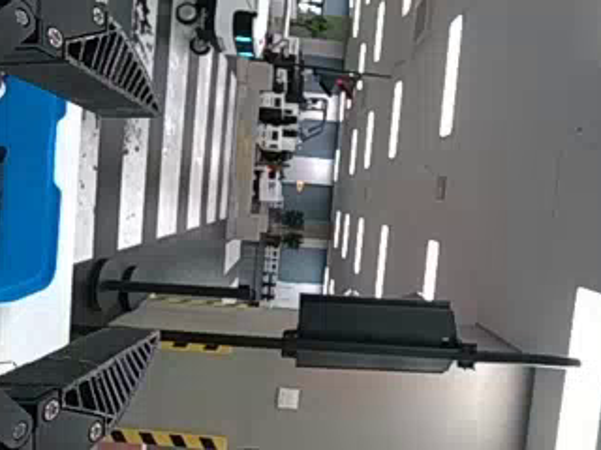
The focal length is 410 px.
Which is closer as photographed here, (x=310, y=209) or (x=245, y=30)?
(x=245, y=30)

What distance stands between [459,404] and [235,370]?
143.8 cm

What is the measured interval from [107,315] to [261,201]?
7159 millimetres

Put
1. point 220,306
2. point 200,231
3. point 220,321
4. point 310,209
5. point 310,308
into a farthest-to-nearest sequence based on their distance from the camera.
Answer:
point 310,209, point 200,231, point 220,306, point 220,321, point 310,308

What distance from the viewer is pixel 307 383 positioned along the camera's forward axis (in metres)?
2.536

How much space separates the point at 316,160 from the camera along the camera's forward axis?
12347mm

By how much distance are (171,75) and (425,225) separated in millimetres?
3229

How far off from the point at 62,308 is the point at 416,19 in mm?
6535

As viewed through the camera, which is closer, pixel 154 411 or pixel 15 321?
pixel 15 321

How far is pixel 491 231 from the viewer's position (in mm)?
3269

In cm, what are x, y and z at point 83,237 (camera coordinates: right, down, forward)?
(-115.6, 6.5, 216.9)

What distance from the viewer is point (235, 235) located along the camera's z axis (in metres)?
7.281

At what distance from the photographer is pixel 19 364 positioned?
54.9cm

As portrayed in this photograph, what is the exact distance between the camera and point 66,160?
2.021 ft

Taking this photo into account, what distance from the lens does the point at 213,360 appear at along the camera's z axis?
2497 mm

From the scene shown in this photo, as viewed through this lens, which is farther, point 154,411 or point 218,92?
point 218,92

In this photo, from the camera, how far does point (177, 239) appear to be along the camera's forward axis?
396.3cm

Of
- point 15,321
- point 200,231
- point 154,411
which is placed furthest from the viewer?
point 200,231

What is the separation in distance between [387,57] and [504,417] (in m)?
6.655

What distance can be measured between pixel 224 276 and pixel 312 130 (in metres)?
6.622

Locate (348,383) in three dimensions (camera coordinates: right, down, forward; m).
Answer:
(0.301, 0.997, 2.546)

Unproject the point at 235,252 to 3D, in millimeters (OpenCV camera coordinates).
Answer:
(-1251, 526, 7898)

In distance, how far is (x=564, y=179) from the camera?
240.8cm
